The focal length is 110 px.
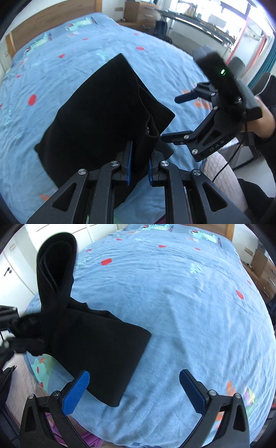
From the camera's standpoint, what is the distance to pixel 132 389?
175 mm

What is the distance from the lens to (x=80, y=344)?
0.194m

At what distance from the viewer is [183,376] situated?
0.306ft

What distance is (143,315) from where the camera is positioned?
21.9 cm

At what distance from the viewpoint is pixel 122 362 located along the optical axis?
0.176 m

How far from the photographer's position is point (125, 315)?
22.7cm

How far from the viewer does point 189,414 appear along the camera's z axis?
137 mm

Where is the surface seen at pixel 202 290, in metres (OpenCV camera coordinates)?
(0.192, -0.139, 0.232)

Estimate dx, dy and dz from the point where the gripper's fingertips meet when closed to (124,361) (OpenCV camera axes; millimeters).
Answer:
(-19, 1, 47)

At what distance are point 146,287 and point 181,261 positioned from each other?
0.223 meters

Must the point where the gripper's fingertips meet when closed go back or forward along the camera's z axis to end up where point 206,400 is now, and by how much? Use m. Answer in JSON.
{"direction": "back", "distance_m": 0.075}

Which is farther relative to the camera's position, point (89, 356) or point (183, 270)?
point (183, 270)

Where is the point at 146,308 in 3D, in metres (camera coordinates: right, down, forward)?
(0.027, -0.068, 0.225)

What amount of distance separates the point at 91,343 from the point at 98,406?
0.127 m

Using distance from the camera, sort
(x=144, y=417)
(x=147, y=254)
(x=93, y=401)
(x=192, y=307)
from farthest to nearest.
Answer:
(x=147, y=254) > (x=192, y=307) > (x=93, y=401) > (x=144, y=417)

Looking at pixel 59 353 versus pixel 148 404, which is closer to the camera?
pixel 148 404

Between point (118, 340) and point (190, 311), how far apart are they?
0.165 meters

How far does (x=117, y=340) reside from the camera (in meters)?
0.187

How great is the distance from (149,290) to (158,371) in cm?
18.9

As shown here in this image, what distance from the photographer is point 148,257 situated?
0.321 m

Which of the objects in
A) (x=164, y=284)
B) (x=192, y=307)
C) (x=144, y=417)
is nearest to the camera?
(x=144, y=417)

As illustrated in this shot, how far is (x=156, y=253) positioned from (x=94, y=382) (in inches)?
19.60

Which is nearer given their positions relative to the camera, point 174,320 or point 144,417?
point 144,417

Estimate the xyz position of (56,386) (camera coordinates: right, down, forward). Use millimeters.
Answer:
(-197, 118, 196)

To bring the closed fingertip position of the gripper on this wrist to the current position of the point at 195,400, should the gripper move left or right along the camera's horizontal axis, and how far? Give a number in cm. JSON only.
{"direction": "right", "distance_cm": 4.9}

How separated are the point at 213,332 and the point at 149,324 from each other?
145mm

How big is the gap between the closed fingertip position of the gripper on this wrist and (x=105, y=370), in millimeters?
69
